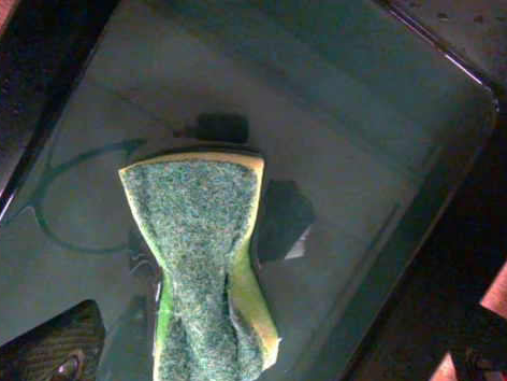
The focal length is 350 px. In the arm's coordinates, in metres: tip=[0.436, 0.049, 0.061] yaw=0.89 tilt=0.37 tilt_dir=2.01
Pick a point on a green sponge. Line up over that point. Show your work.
Green sponge: pixel (201, 258)
Going straight down, the gripper lands at: (253, 258)
Gap right in the image ~ -0.021 m
Gap up in the image ~ 0.006 m
Image right, in the arm's axes = (cos(yaw), sin(yaw)) = (cos(0.89), sin(0.89)) = (0.629, 0.777)
Image up, in the arm's axes = (-sin(yaw), cos(yaw)) = (-0.777, 0.629)
Move = gap right * image right + gap up * image up = -0.021 * (0.629, 0.777) + 0.006 * (-0.777, 0.629) = (-0.018, -0.013) m
Target = tip + move = (0.436, 0.049) + (-0.018, -0.013) = (0.418, 0.036) m
Length of the move = sqrt((-0.018)**2 + (-0.013)**2) = 0.022 m
Lined up before moving (within 0.02 m)? 0.022 >= 0.02, so no
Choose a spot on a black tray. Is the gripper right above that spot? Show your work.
Black tray: pixel (491, 129)
Going straight down, the gripper lands at: (253, 258)
Gap right in the image ~ 0.119 m
Gap up in the image ~ 0.056 m
Image right, in the arm's axes = (cos(yaw), sin(yaw)) = (cos(0.89), sin(0.89)) = (0.629, 0.777)
Image up, in the arm's axes = (-sin(yaw), cos(yaw)) = (-0.777, 0.629)
Move = gap right * image right + gap up * image up = 0.119 * (0.629, 0.777) + 0.056 * (-0.777, 0.629) = (0.031, 0.128) m
Target = tip + move = (0.436, 0.049) + (0.031, 0.128) = (0.467, 0.177) m
Length of the move = sqrt(0.031**2 + 0.128**2) = 0.132 m
Lined up (within 0.02 m)? 0.132 >= 0.02, so no
